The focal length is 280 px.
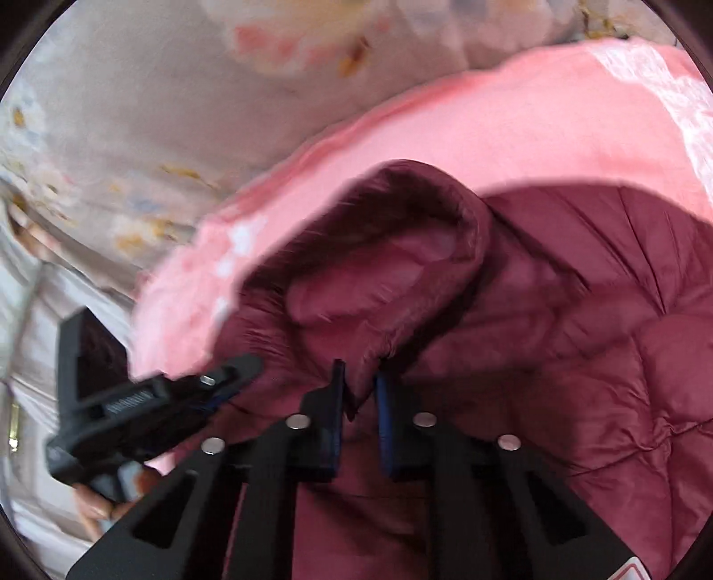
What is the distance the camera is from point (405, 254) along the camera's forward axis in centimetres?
17.1

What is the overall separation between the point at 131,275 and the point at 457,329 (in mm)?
756

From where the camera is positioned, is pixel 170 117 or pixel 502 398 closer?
pixel 502 398

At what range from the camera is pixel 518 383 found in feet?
0.35

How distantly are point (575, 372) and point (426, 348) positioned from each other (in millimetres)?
75

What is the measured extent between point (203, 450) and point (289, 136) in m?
0.34

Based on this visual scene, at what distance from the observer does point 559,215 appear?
104mm

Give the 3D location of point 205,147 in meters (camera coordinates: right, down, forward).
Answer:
(-0.202, -0.201, 0.281)

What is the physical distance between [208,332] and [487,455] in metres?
0.41

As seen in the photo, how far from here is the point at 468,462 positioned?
59mm

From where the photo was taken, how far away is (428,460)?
65mm

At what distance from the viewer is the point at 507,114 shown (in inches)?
6.28

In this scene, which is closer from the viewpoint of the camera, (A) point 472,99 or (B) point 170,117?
(A) point 472,99

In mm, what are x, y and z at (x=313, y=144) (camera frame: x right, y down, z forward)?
(-57, -196, 306)

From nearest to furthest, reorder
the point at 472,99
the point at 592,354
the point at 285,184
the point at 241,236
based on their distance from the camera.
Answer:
the point at 592,354 < the point at 472,99 < the point at 285,184 < the point at 241,236

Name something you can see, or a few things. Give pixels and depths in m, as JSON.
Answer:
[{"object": "hood", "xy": [379, 272], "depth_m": 0.182}]

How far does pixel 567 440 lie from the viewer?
7.8 centimetres

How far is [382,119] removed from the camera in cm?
26.0
